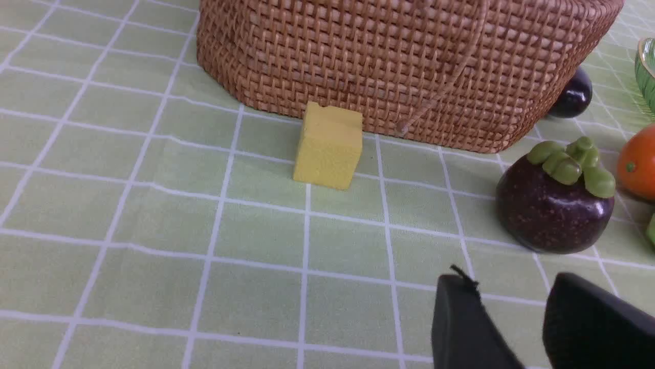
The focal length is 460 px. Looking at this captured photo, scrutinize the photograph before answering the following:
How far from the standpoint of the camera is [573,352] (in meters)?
0.101

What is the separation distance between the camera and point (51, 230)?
0.223 m

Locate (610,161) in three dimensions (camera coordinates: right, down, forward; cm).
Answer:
(24.7, -2.6, 41.1)

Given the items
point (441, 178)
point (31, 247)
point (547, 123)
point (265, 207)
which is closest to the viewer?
point (31, 247)

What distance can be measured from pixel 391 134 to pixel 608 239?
0.176m

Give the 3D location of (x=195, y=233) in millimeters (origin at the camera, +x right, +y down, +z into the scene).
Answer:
(-72, 23, 244)

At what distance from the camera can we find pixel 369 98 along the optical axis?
0.299 metres

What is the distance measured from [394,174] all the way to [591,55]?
0.426 metres

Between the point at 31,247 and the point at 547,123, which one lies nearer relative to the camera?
the point at 31,247

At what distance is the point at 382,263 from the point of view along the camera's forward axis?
0.864ft

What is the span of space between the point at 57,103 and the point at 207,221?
0.411 ft

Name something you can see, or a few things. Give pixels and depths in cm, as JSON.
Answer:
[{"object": "mangosteen", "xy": [555, 205], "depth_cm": 25.9}]

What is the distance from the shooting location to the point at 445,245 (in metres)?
0.287

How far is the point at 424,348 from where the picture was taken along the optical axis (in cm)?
23.2

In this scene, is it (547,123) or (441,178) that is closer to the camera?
(441,178)

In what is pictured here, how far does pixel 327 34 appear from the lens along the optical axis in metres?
0.271

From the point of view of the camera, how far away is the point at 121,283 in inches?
8.40

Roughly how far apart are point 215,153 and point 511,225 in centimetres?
18.7
